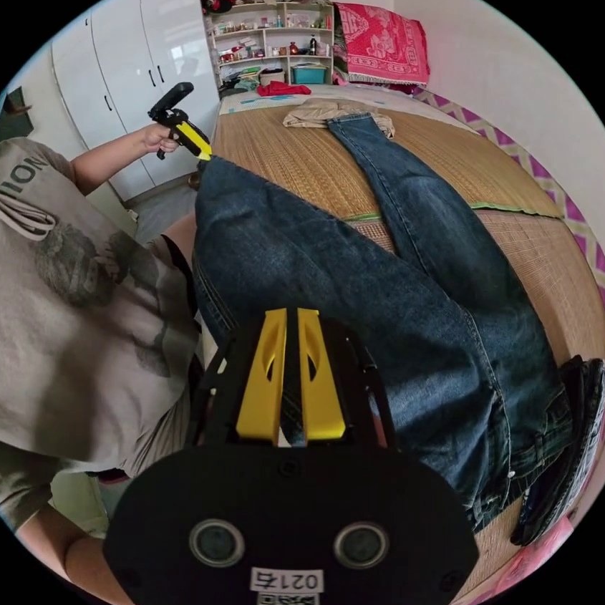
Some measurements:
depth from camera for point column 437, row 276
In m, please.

0.355

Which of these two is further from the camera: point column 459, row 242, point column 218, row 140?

point column 218, row 140

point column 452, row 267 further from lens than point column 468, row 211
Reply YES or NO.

NO

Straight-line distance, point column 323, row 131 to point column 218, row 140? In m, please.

0.439

